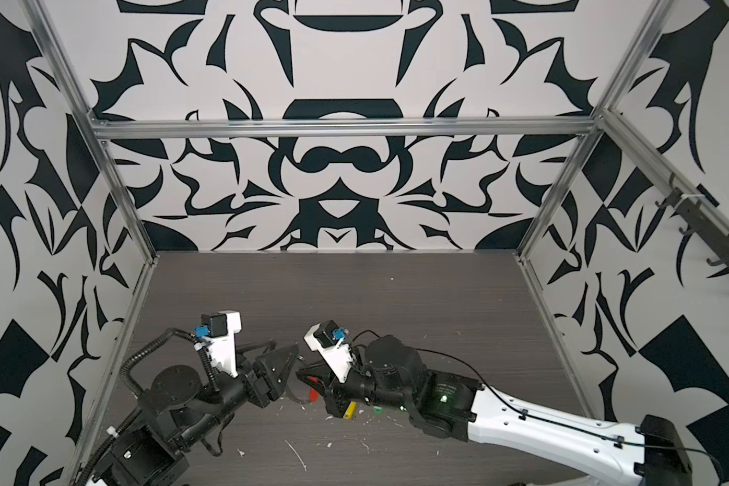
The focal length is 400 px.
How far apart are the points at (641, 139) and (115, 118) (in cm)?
116.8
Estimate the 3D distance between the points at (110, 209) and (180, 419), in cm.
81.8
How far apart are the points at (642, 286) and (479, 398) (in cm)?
58.2
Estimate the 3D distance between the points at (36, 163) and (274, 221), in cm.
58.7
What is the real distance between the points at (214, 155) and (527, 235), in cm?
94.9
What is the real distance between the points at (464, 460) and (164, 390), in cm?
66.3
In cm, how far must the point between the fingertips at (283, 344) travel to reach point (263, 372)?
7.5
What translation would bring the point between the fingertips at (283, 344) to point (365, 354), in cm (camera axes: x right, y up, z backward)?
12.0, -0.1, 10.3
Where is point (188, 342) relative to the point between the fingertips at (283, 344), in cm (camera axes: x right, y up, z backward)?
-11.7, 1.6, 10.7
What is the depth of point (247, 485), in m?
0.812
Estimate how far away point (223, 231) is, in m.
1.215
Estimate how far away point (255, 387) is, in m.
0.549
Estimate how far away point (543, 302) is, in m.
1.171
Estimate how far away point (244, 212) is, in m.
1.170
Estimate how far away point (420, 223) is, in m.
1.206
